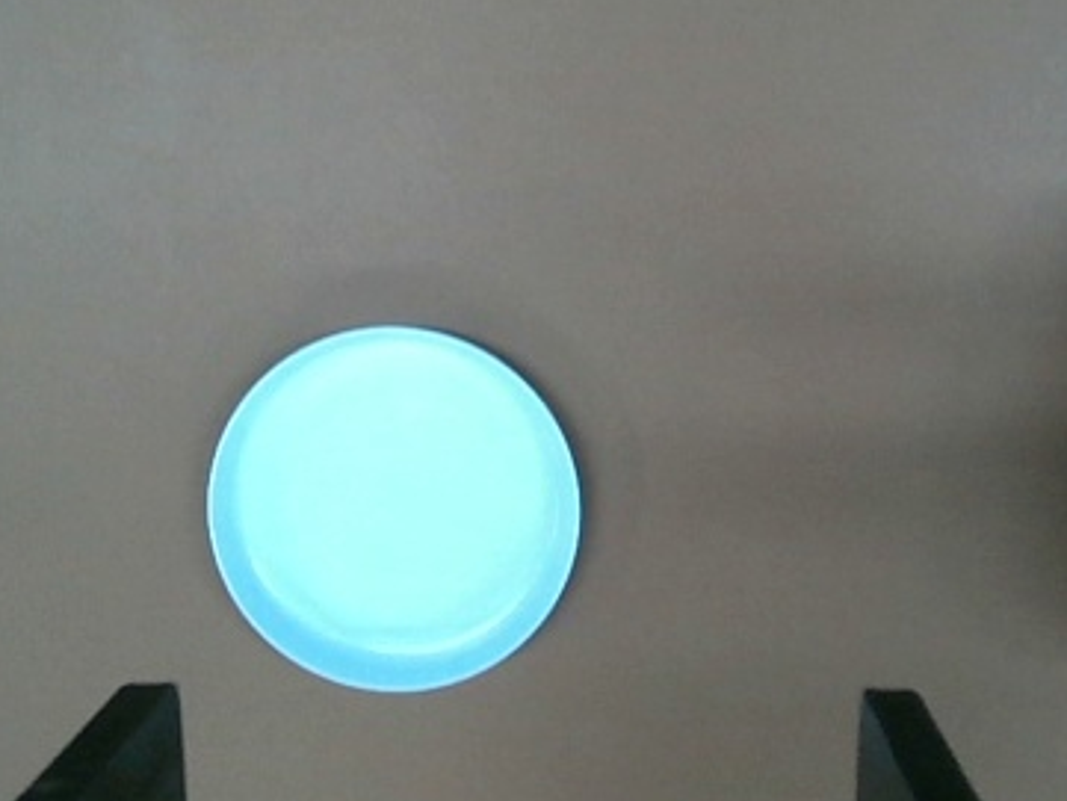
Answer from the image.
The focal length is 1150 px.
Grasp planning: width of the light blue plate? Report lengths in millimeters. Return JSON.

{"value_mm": 187}

